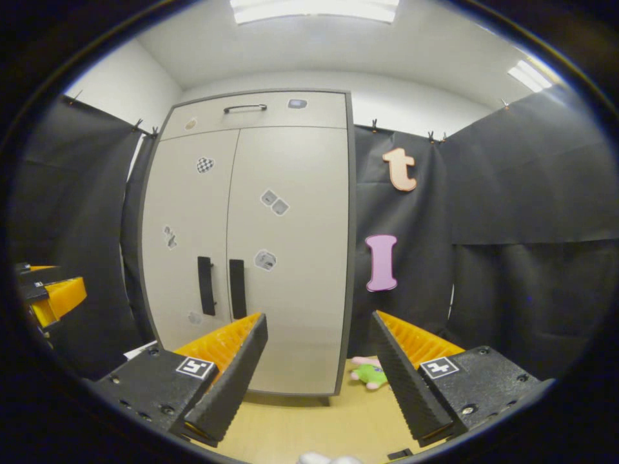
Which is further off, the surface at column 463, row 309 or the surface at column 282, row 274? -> The surface at column 463, row 309.
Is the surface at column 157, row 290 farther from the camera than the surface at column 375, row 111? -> No.
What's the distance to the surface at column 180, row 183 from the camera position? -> Roughly 0.413 m.
